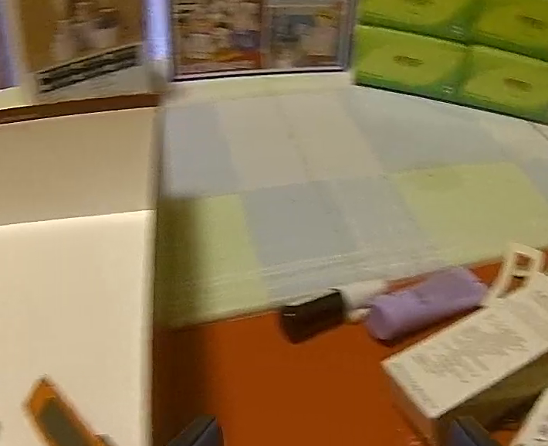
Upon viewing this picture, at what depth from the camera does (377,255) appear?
1.543ft

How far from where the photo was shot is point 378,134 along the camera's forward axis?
614mm

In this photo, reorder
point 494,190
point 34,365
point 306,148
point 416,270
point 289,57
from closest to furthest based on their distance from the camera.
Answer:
1. point 34,365
2. point 416,270
3. point 494,190
4. point 306,148
5. point 289,57

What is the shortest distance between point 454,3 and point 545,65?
0.128 m

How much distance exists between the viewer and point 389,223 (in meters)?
0.504

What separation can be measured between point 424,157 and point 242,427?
1.165 ft

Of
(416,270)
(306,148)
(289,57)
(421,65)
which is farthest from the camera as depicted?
(289,57)

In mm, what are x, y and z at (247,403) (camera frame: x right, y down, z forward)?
(-19, 117, 366)

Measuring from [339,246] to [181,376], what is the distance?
17.5 cm

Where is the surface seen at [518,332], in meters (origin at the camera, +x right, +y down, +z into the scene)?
(0.154, 0.068, 0.337)

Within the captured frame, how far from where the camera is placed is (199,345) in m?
0.403

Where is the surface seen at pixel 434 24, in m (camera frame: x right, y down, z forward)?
(0.177, -0.230, 0.612)

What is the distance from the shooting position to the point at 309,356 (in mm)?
396

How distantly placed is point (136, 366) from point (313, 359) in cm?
12.5

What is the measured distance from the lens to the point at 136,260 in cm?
46.4

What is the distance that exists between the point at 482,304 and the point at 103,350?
0.278 metres

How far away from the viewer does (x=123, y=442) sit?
1.105ft

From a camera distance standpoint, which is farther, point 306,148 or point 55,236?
point 306,148

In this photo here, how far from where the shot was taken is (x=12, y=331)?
40.4 centimetres

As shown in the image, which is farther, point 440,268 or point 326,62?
point 326,62

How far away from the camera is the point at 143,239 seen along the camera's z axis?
483mm

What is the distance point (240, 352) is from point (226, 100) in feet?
1.174

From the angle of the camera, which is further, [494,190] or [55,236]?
[494,190]
